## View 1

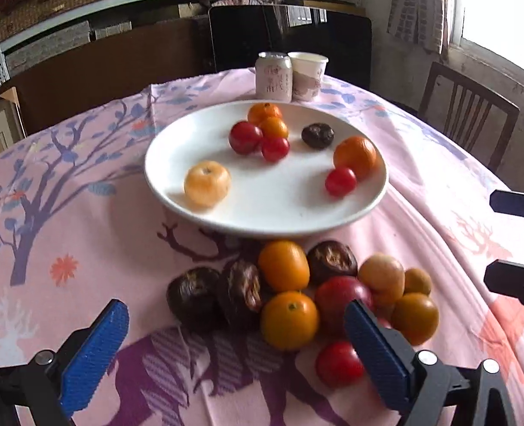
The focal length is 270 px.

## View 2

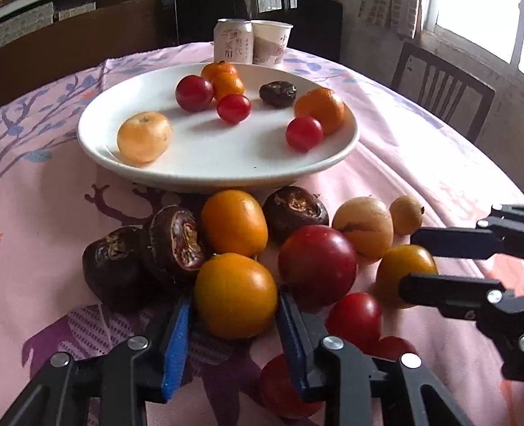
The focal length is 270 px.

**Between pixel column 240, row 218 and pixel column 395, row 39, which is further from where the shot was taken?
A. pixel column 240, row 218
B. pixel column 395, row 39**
B.

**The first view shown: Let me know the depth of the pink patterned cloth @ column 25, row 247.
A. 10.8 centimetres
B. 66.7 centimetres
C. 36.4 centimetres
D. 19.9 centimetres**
D.

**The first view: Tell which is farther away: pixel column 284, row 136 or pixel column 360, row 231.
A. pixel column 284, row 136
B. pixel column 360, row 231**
A.

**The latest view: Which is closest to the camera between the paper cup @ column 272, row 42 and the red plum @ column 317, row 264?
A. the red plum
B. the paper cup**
A.

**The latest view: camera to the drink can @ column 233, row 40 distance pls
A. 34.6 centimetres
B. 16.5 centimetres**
A.

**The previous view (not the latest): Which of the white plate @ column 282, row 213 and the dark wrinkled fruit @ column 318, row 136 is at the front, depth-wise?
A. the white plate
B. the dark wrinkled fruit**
A.

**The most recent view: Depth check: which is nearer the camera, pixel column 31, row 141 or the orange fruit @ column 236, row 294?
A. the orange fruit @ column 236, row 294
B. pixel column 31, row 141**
A.

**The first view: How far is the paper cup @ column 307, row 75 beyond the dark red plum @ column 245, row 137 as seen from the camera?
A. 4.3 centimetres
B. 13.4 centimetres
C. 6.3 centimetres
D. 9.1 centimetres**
B.

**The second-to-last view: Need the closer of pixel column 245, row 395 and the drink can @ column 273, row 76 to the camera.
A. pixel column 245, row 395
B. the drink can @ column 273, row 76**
A.

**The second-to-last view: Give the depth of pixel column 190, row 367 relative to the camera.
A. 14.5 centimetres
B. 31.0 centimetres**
A.

